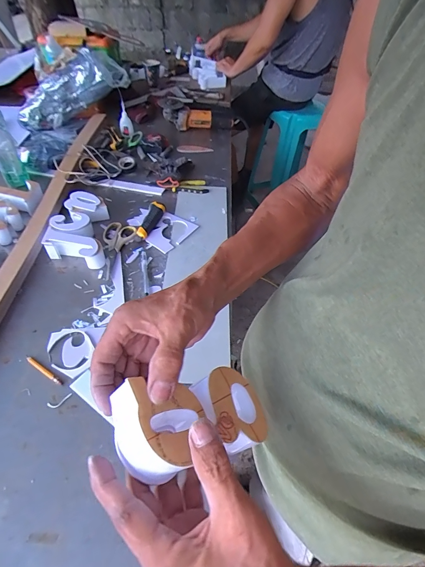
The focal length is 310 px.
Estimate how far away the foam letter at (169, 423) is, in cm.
26.7
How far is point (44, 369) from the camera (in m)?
0.53
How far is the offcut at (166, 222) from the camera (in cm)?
80.0
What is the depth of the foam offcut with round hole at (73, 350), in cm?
56.0
